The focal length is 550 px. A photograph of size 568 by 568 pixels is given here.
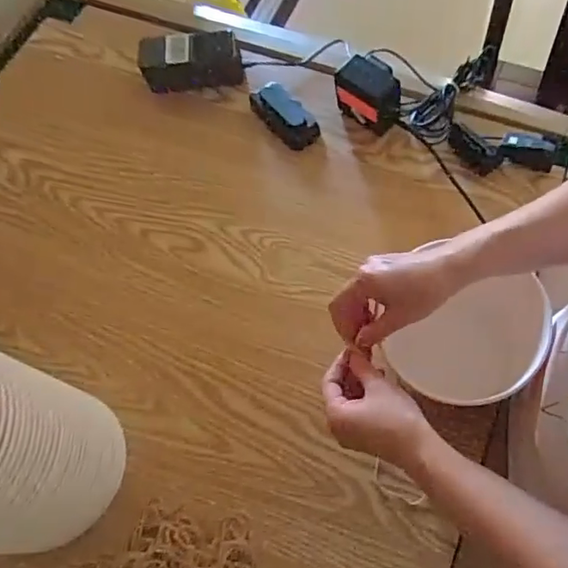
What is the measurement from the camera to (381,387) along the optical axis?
1.449 feet

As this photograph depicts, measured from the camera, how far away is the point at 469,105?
743 mm

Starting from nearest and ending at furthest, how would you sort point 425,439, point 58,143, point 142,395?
point 425,439 < point 142,395 < point 58,143

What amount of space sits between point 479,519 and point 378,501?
0.185 meters

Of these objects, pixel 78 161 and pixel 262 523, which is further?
pixel 78 161

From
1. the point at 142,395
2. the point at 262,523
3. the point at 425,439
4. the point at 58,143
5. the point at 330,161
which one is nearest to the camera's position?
the point at 425,439

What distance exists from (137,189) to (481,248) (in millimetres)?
499

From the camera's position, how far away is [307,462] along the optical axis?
58.9 cm

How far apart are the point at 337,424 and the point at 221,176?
433 mm

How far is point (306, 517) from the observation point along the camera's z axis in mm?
567

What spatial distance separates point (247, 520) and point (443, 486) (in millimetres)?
249

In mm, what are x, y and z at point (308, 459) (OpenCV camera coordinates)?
(32, 189, 590)

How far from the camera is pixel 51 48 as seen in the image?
2.926 feet

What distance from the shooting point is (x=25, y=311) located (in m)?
0.727

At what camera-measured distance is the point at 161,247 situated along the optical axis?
0.736 m

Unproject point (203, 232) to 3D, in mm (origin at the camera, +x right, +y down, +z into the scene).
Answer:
(-92, -63, 732)

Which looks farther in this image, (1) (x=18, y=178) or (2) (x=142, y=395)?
(1) (x=18, y=178)

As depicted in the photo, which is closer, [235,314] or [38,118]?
[235,314]

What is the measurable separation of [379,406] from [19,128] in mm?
667

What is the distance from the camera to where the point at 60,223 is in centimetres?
78.0

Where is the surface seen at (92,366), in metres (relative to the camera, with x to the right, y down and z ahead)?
(-0.205, 0.095, 0.677)

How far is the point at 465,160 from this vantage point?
70.9 centimetres

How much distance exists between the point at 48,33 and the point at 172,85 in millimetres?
224
